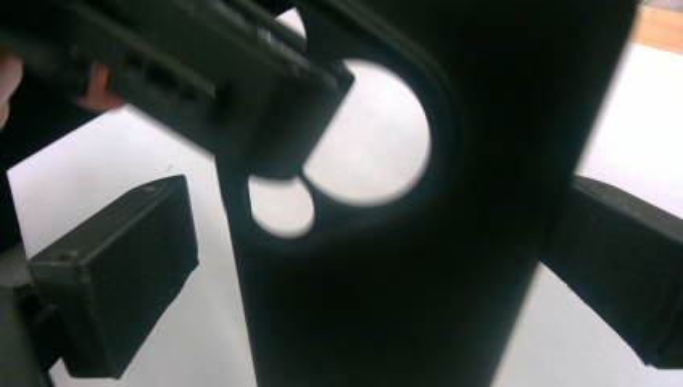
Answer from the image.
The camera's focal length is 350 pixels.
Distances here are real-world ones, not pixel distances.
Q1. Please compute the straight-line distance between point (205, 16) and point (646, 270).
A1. Roughly 8.9cm.

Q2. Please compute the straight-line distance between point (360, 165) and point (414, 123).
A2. Roughly 6.1cm.

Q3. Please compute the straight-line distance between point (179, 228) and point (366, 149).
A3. Roughly 21.4cm.

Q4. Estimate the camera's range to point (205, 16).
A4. Roughly 5.4cm.

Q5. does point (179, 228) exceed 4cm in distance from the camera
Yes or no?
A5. Yes.

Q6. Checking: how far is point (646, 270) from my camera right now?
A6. Roughly 6.4cm.

